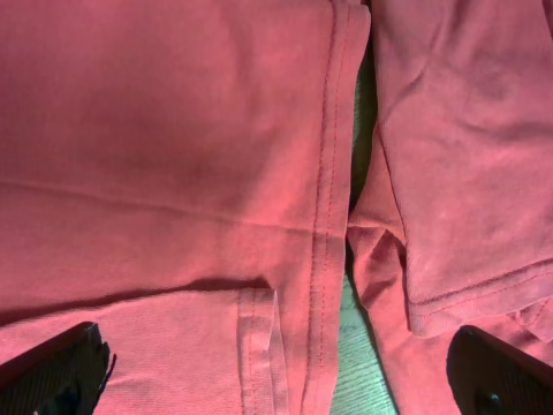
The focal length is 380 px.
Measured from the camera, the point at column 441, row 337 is 0.179 m away.
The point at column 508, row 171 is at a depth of 0.173 m.
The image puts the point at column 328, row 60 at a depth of 0.161 m.
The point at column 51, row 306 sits 0.160 m from the camera.
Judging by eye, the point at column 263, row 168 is 0.166 m from the camera.
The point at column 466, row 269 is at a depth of 0.173 m.
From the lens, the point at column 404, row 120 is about 0.163 m away.
